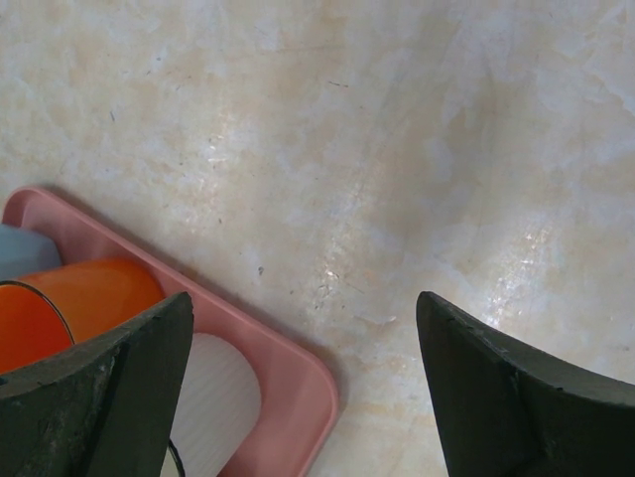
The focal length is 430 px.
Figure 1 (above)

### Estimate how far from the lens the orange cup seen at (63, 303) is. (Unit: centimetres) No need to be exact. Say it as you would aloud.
twenty-four centimetres

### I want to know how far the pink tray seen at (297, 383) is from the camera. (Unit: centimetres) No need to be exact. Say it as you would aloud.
twenty-nine centimetres

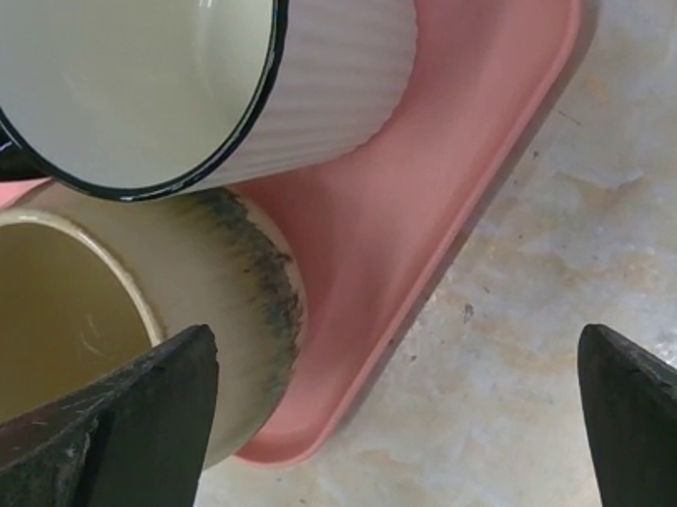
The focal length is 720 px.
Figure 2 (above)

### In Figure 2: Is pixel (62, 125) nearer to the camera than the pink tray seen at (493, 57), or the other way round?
pixel (62, 125)

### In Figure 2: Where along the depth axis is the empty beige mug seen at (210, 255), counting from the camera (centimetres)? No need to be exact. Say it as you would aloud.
twenty centimetres

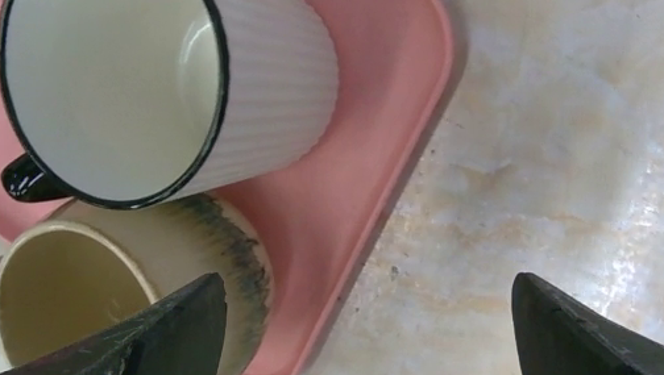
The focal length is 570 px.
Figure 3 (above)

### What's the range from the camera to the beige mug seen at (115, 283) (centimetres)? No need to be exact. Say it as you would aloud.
twenty-six centimetres

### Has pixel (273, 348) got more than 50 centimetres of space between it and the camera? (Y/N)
N

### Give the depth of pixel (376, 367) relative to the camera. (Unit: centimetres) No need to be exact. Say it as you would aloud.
twenty-seven centimetres

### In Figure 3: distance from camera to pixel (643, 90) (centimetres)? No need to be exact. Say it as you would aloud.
twenty-one centimetres

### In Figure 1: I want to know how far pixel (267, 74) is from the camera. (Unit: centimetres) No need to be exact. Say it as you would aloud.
twenty-seven centimetres

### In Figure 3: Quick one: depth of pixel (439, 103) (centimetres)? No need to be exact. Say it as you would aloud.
twenty-four centimetres

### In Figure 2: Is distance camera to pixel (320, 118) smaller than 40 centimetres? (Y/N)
Y

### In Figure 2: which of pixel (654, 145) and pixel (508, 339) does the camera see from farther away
pixel (508, 339)

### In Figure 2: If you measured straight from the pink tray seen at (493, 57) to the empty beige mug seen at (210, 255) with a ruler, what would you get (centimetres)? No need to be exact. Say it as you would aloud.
eleven centimetres

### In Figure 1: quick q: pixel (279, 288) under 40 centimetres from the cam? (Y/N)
Y

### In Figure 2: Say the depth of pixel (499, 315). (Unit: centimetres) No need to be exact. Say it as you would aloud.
twenty-four centimetres

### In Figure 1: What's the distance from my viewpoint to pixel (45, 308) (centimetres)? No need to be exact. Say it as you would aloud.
twenty-eight centimetres

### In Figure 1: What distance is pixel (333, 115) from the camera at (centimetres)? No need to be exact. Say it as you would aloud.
twenty-six centimetres

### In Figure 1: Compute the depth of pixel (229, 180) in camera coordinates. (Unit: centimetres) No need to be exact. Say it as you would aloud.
twenty-nine centimetres

